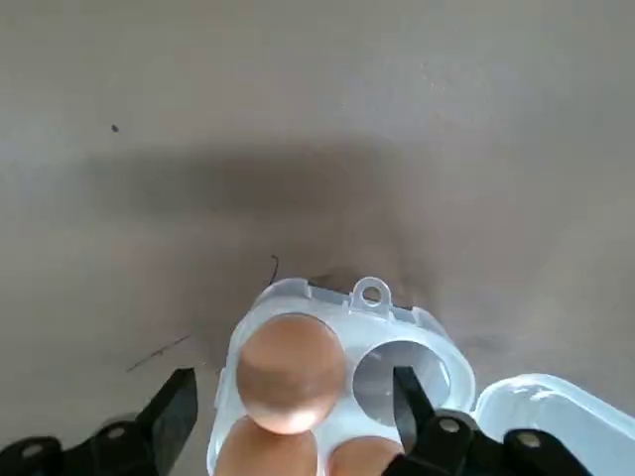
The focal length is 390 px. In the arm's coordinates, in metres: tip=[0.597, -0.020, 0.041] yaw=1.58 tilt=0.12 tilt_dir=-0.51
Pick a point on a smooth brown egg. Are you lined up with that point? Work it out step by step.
Smooth brown egg: pixel (364, 455)
Going straight down, the gripper lands at: (297, 374)
Offset right in the picture ≈ 0.028 m
Offset up in the picture ≈ -0.037 m
Picture right, in the arm's axes = (cos(yaw), sin(yaw)) = (cos(1.58), sin(1.58)) = (-0.009, 1.000)
Picture up, in the arm's axes = (-sin(yaw), cos(yaw)) = (-1.000, -0.009)
Move = offset right · picture right + offset up · picture up = 0.028 · (-0.009, 1.000) + (-0.037) · (-1.000, -0.009) = (0.037, 0.028) m
New position = tip + move = (0.597, -0.020) + (0.037, 0.028) = (0.634, 0.008) m
Distance to move = √(0.037² + 0.028²) = 0.046 m
Lined up (within 0.02 m)? 0.046 ≥ 0.02, so no
